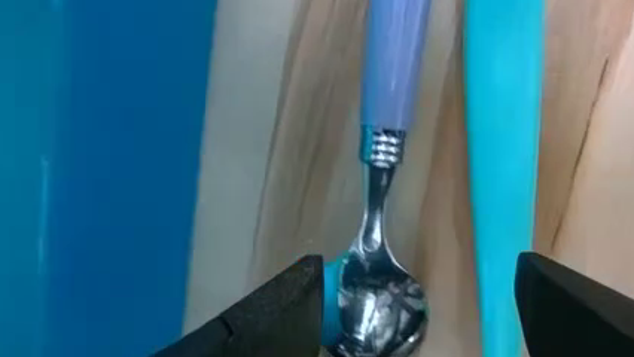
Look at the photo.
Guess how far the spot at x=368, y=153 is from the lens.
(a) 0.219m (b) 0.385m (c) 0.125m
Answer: (c) 0.125m
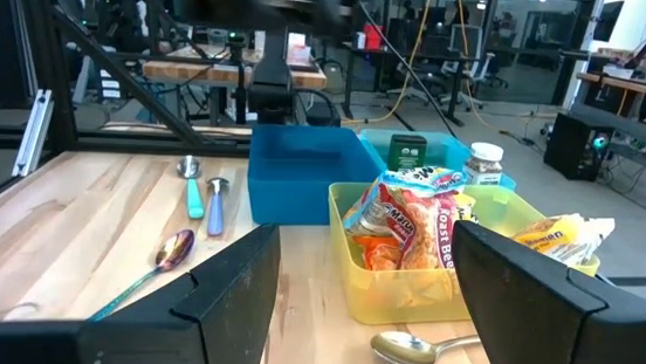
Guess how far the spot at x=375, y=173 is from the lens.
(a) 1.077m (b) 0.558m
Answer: (b) 0.558m
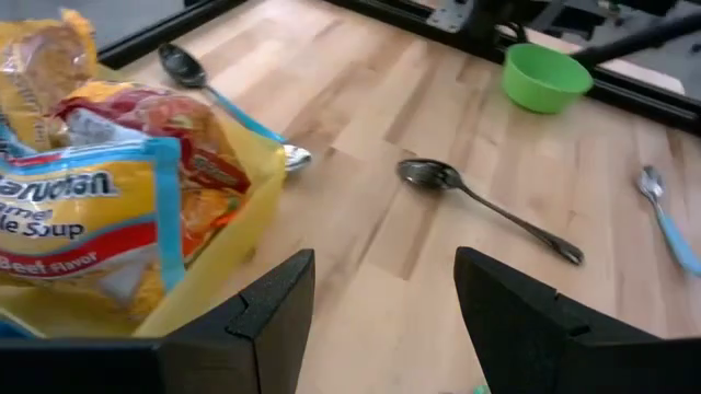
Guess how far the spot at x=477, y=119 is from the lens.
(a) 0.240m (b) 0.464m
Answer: (b) 0.464m
